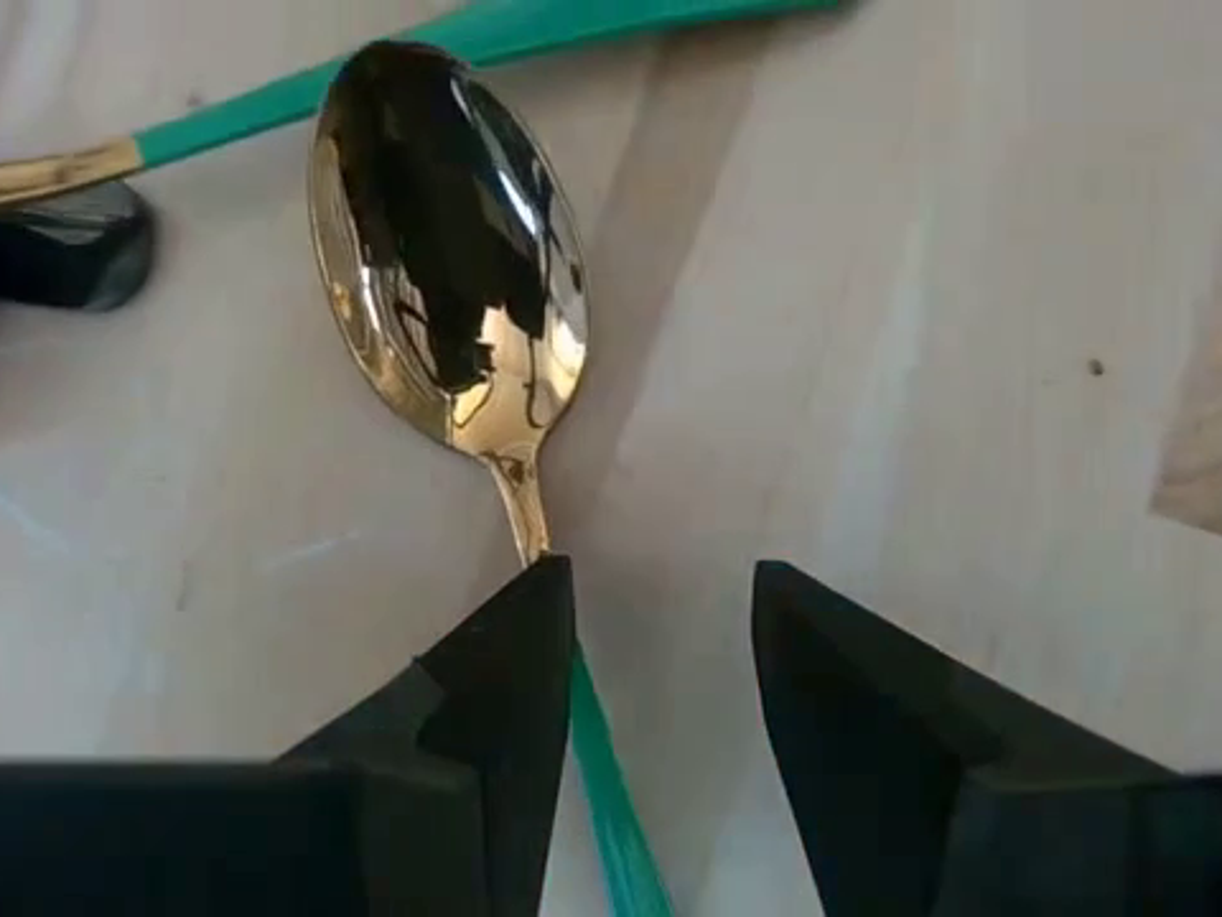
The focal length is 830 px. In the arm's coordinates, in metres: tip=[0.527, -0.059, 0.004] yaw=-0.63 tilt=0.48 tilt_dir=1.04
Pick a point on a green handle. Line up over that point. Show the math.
Green handle: at (604, 775)
Where the gripper would land: (666, 591)
Offset right in the image ≈ -0.009 m
Offset up in the image ≈ -0.025 m
Image right, in the arm's axes = (cos(yaw), sin(yaw)) = (cos(-0.63), sin(-0.63)) = (0.808, -0.589)
Image up, in the arm's axes = (-sin(yaw), cos(yaw)) = (0.589, 0.808)
Move = offset right × image right + offset up × image up = -0.009 × (0.808, -0.589) + (-0.025) × (0.589, 0.808) = (-0.022, -0.015) m
Target = tip + move = (0.527, -0.059) + (-0.022, -0.015) = (0.505, -0.074) m
Length of the move = √((-0.022)² + (-0.015)²) = 0.027 m
Already lined up (within 0.02 m)? 0.027 ≥ 0.02, so no
